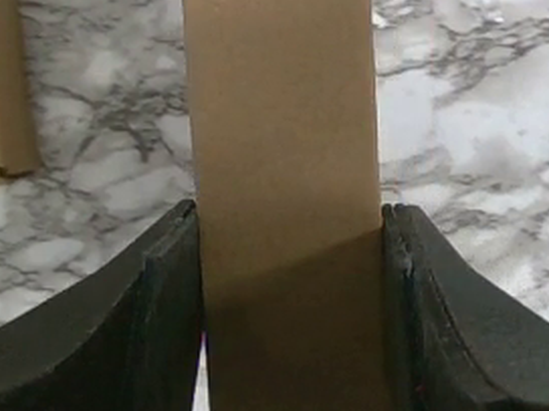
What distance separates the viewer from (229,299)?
0.446 feet

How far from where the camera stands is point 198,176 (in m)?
0.13

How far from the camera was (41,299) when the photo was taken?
309mm

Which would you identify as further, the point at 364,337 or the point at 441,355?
the point at 364,337

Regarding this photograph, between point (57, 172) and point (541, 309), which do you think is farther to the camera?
point (541, 309)

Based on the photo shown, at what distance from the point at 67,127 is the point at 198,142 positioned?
0.19m

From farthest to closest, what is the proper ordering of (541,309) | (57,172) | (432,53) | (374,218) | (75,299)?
1. (541,309)
2. (432,53)
3. (57,172)
4. (374,218)
5. (75,299)

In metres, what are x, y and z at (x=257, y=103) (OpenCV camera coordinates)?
(-0.003, -0.017, 0.128)

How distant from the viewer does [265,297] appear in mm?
135

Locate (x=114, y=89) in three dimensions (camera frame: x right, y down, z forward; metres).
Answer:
(-0.061, -0.045, 0.306)

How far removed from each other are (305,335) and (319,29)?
0.05 metres

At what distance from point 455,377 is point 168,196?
251 mm

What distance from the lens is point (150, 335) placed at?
0.10 meters

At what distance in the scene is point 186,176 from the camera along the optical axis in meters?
0.32

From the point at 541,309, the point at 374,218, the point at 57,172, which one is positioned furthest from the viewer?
the point at 541,309

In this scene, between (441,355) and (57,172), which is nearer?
(441,355)

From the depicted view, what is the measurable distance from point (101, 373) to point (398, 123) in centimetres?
26.1

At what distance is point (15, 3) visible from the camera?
29.1 centimetres

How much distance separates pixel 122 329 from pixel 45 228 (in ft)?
0.73

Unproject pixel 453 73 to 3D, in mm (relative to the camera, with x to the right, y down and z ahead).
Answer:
(77, -57, 334)

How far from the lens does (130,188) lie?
0.31 meters

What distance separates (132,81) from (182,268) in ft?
0.66

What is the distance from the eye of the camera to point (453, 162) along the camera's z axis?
13.28 inches
